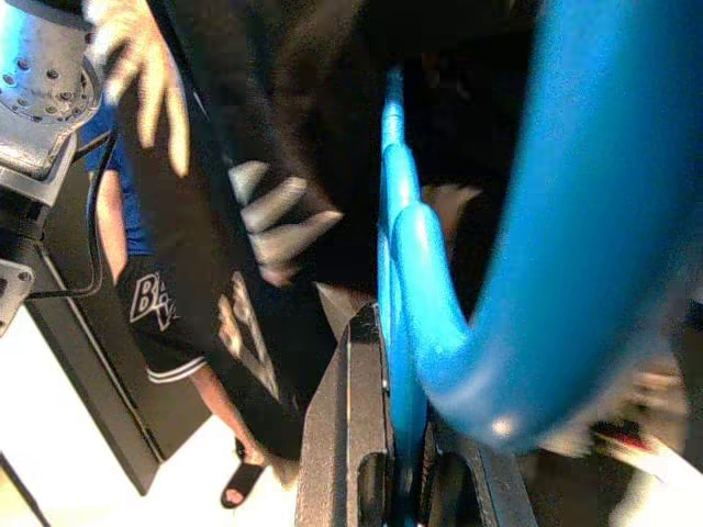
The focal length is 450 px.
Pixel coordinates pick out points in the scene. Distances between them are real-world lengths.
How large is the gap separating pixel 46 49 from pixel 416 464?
0.915 feet

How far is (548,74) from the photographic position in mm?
42

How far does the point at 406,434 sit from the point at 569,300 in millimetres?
38

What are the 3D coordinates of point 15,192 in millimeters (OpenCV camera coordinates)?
(-213, -35, 279)

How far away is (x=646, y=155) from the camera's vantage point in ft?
0.136

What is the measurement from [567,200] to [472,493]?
0.145 feet

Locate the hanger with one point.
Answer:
[570, 219]

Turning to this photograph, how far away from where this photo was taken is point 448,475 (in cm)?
6.6

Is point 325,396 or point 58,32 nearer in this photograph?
point 325,396

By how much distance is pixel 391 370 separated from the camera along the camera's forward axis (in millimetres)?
73

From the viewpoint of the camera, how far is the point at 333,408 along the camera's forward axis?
0.070 metres

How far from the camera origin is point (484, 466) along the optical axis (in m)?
0.064

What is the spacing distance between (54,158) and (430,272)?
30.4cm

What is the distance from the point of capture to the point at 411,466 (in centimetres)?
6.9

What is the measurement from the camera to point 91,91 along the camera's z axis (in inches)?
10.18

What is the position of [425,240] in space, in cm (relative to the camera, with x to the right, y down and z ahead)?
(1.1, -0.1, 6.6)

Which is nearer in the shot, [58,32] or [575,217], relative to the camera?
[575,217]

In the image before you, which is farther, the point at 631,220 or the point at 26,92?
the point at 26,92
